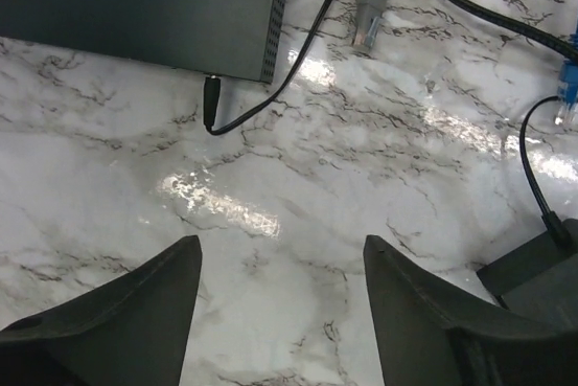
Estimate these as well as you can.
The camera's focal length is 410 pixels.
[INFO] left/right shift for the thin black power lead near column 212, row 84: Left by 4 centimeters
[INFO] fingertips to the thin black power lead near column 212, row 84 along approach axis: 10 centimeters
